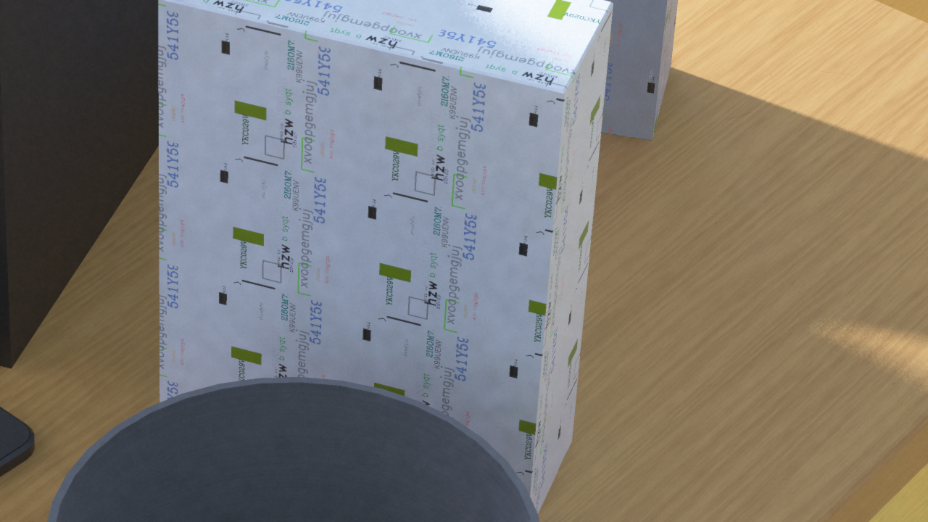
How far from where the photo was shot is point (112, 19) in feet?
4.64

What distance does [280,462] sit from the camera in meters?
1.27

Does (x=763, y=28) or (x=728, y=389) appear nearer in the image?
(x=728, y=389)

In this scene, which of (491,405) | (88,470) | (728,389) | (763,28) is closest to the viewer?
(88,470)

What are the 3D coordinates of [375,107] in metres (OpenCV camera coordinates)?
(-0.031, -0.054, 1.228)

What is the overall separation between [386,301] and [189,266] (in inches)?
3.09

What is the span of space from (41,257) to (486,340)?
0.714 ft

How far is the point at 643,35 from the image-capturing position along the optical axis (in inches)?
59.13

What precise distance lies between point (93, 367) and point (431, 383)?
16.8 centimetres

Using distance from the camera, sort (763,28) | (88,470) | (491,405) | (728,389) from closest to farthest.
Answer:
(88,470) < (491,405) < (728,389) < (763,28)

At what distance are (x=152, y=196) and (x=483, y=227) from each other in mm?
279

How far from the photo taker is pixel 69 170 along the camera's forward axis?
1405 millimetres

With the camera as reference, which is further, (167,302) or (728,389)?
(728,389)

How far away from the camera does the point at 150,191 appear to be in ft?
4.88

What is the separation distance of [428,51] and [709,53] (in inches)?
15.73

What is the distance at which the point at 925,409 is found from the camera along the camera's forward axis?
1.40 metres

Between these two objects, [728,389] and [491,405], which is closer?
[491,405]

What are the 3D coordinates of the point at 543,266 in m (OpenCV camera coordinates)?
(0.029, 0.002, 1.246)

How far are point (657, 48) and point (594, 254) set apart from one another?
0.10 m

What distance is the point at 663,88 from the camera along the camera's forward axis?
5.086ft

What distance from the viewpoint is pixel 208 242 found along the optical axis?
129.1cm

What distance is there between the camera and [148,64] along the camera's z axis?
1.47m

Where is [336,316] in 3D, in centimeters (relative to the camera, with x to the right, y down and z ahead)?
(-4.8, 2.1, 129.2)
